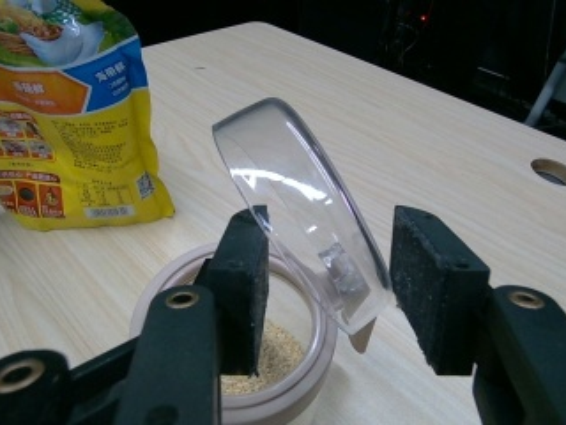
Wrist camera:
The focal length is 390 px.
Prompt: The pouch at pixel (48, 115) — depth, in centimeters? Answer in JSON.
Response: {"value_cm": 24.0}

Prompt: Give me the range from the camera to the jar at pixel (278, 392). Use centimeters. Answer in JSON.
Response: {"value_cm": 13.1}

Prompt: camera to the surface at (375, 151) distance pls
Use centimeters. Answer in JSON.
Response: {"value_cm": 41.5}

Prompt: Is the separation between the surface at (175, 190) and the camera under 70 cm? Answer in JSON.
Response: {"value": true}

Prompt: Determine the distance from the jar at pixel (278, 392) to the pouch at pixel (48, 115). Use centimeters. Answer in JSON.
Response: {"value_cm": 21.6}

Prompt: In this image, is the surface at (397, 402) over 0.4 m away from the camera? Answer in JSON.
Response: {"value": false}

